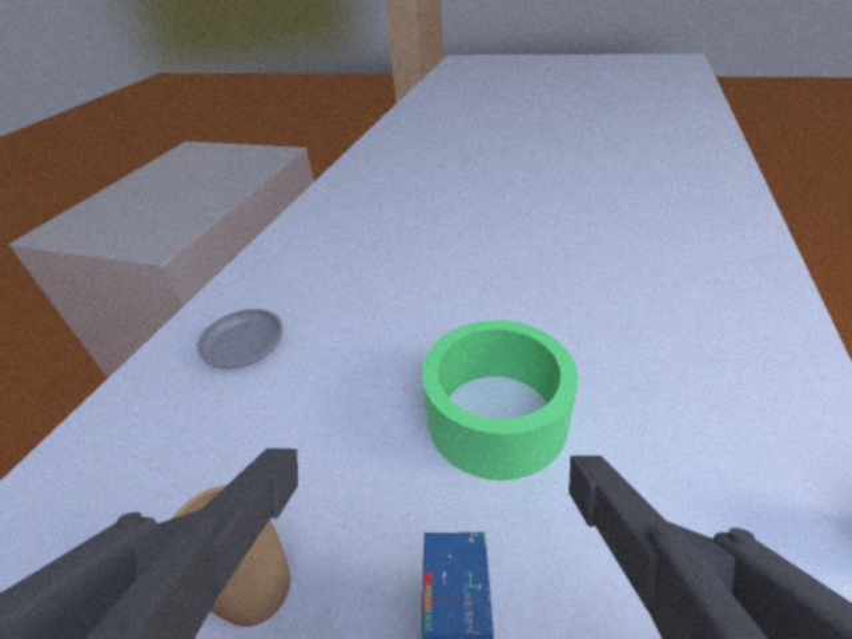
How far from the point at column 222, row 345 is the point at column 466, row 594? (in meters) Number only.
0.301
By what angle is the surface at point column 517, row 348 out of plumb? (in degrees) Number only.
0
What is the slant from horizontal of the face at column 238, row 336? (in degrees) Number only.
0
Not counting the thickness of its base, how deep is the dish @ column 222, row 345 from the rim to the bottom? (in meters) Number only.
0.008
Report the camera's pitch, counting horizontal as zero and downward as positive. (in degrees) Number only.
41
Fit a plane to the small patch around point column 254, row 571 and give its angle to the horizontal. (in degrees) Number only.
89
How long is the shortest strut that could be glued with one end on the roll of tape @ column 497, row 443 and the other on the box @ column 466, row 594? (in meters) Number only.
0.065
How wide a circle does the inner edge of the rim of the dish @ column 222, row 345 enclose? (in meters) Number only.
0.065
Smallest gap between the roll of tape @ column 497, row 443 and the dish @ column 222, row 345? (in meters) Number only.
0.139
